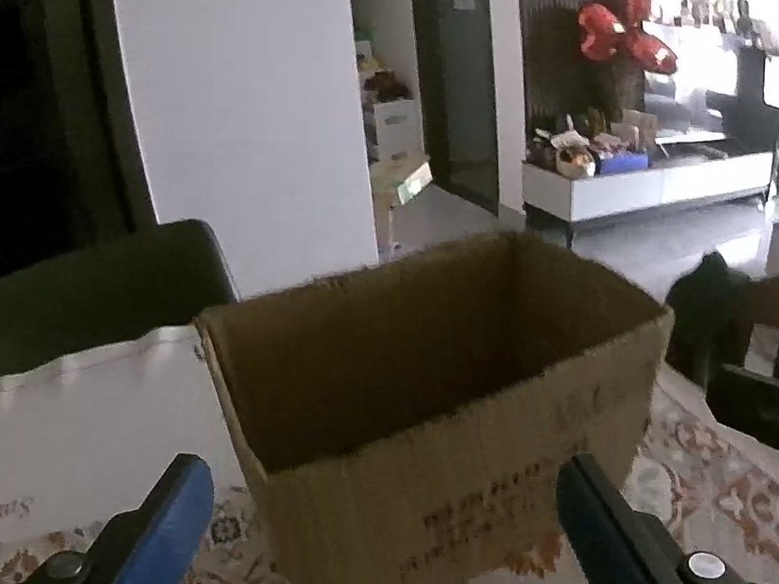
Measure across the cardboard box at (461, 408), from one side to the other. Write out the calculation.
Actual size ≈ 20.0 cm
Opposite edges: (413, 256), (508, 555)
Size in pixels = √((508 − 413)² + (555 − 256)²) = 314 px
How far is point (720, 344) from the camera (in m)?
0.482
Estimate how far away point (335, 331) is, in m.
0.336
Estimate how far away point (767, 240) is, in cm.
247.8
